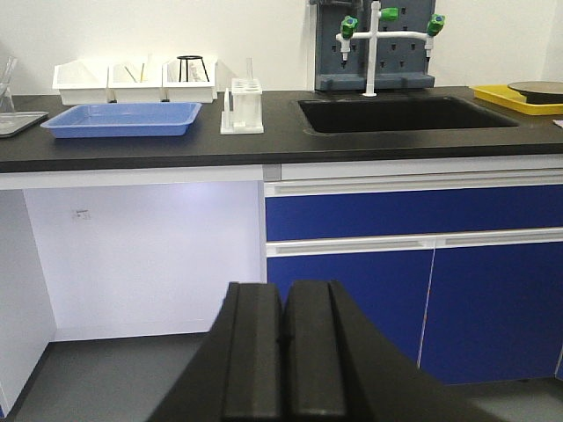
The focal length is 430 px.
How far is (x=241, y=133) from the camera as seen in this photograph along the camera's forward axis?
1.007 metres

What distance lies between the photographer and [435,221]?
3.195 ft

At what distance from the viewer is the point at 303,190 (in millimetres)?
924

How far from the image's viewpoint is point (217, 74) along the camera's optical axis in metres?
1.524

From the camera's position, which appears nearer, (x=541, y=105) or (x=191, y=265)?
(x=541, y=105)

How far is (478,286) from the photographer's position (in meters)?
1.039

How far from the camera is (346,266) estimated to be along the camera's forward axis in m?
0.996

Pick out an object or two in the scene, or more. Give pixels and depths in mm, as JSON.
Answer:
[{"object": "yellow tray", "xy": [501, 92], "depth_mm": 1343}]

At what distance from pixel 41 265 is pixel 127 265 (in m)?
0.252

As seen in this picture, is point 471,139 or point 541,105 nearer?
point 471,139

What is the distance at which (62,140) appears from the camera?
96.5 cm

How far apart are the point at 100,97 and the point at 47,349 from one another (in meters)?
0.829

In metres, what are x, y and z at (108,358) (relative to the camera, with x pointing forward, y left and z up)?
(1.385, 0.544, -0.511)

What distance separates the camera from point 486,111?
1192 mm

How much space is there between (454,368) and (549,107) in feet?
2.351

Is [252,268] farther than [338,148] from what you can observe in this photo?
Yes

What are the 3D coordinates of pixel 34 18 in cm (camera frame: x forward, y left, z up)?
(141.7, 79.6, 58.3)

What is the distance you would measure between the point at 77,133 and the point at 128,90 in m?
0.397
